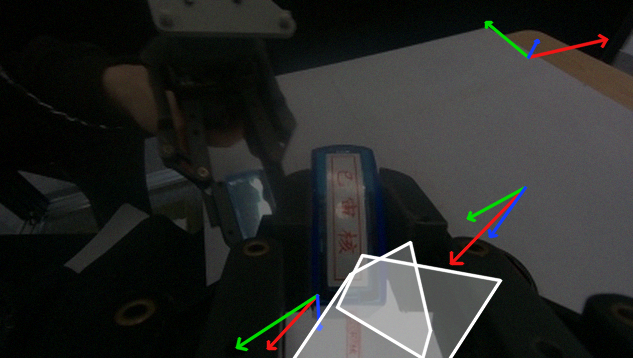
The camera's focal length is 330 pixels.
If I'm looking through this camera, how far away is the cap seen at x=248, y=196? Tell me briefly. It's roughly 18.0 cm from the lens.
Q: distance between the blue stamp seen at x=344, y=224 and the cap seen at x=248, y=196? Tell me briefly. ~10.5 cm
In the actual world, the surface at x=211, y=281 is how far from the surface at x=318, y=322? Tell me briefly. Approximately 10.2 cm.
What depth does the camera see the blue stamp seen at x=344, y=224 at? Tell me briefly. That's 8.5 cm.
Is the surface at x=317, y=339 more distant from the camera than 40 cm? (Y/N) N
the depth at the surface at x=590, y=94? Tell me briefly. I'd estimate 40.2 cm.
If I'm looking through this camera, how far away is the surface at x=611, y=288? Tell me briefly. Estimated at 24.3 cm.
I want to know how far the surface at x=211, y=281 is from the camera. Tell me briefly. The camera is 28.2 cm from the surface at x=211, y=281.
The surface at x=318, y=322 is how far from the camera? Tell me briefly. Around 24.8 cm.
